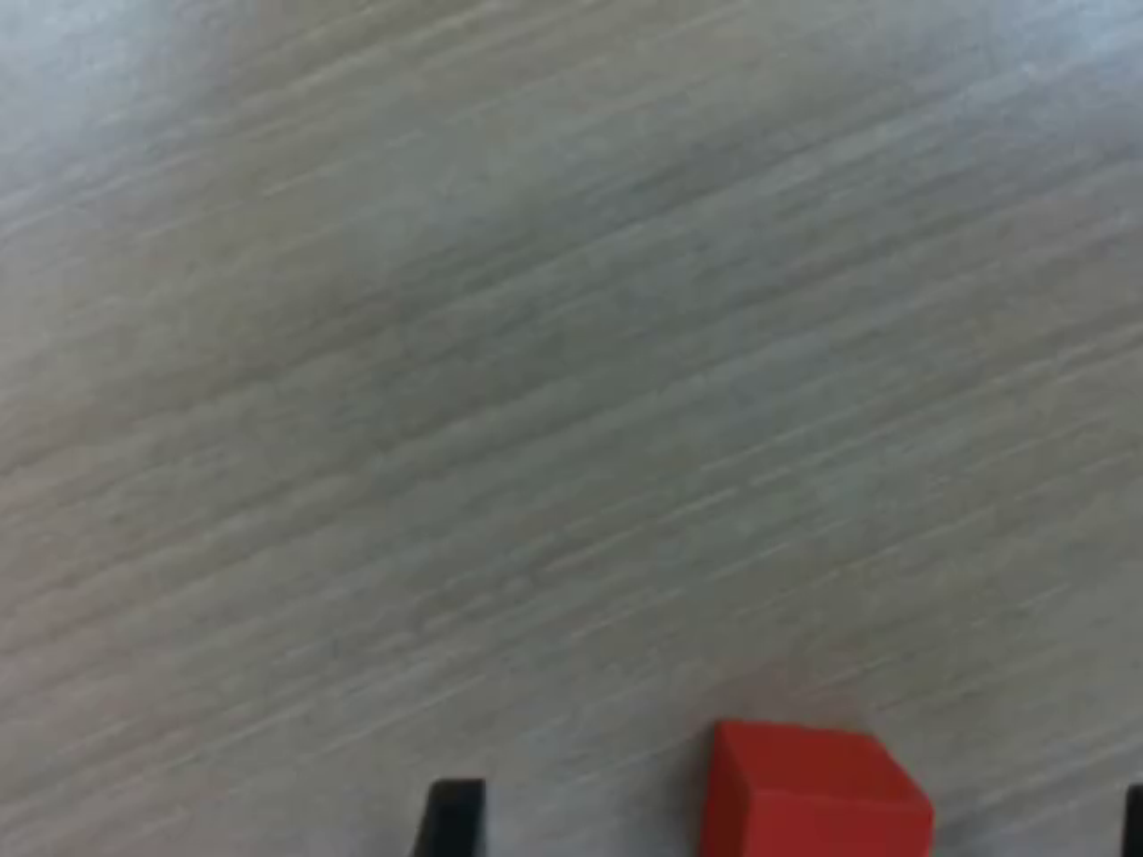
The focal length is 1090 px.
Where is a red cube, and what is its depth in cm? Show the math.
Pixel: (795, 790)
Edges: (708, 789), (918, 789)
Apparent size = 918 − 708 = 210 px
Actual size ≈ 3.1 cm
Distance = focal length × actual size ÷ apparent size = 1090 × 3.1 ÷ 210 = 16.1 cm
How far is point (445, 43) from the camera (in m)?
0.16
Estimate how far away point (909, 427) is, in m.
0.17
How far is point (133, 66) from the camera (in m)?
0.15
